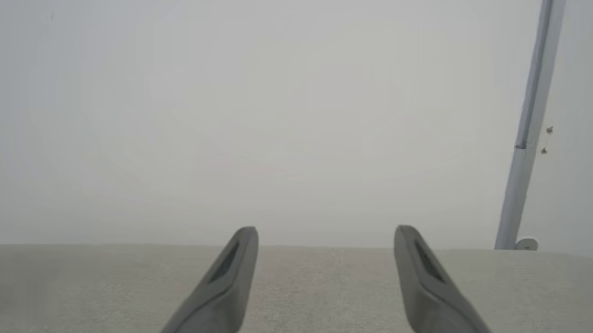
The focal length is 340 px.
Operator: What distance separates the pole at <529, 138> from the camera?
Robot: 59.9 centimetres
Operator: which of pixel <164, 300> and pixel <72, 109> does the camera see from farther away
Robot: Pixel <72, 109>
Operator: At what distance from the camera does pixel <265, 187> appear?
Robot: 62.4 centimetres
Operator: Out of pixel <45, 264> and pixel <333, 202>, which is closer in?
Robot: Pixel <45, 264>
